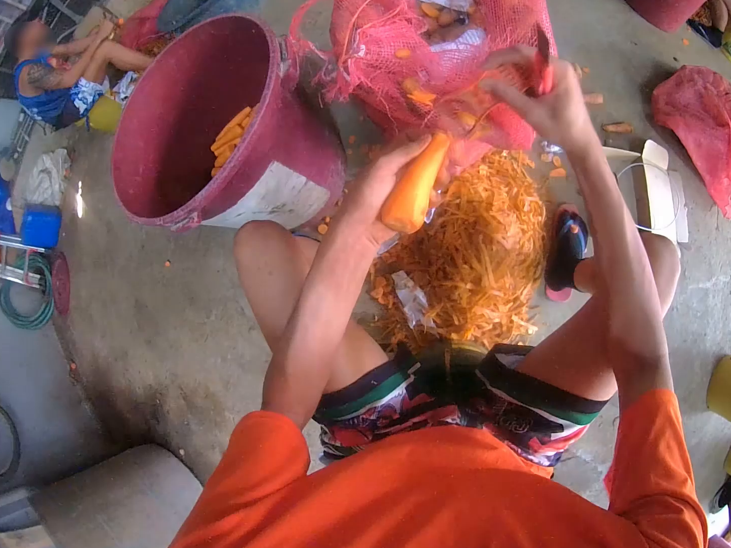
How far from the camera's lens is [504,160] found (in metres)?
0.78

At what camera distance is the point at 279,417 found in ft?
1.09

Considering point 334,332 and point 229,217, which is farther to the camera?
point 229,217

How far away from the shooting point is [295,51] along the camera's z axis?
40.9cm

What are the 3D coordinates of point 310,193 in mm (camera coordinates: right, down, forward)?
(-130, -188, 708)

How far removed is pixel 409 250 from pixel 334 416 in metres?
0.52

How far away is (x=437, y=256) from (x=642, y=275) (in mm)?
551

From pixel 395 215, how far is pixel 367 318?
626 millimetres

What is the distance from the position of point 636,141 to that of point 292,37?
1032 millimetres

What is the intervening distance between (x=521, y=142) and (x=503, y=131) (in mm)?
33

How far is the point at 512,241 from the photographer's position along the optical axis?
26.34 inches

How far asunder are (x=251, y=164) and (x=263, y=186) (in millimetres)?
86

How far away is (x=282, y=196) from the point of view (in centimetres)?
61.7

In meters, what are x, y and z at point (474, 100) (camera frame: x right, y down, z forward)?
(0.114, -0.187, 0.282)

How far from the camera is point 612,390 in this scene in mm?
315

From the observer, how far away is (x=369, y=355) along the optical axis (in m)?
0.45

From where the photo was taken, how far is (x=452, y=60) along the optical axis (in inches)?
13.50

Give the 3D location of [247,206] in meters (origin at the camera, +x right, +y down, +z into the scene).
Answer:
(-0.222, -0.125, 0.546)

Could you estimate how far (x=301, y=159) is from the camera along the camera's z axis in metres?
0.58
